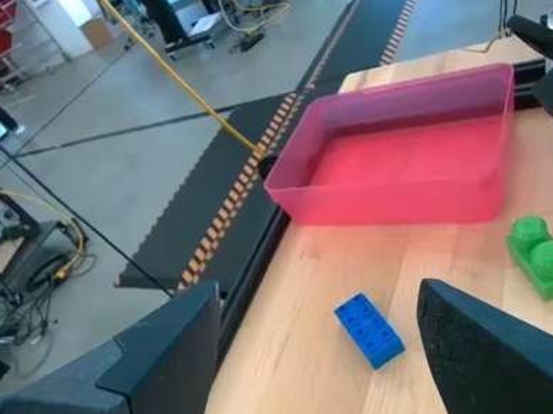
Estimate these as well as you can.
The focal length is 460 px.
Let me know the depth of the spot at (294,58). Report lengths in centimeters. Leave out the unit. 327
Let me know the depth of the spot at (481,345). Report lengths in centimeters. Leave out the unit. 8
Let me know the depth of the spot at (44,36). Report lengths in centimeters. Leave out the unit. 598
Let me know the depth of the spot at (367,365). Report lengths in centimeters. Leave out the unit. 39
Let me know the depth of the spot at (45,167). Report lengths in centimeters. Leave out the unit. 401
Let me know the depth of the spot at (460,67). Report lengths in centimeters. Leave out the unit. 65
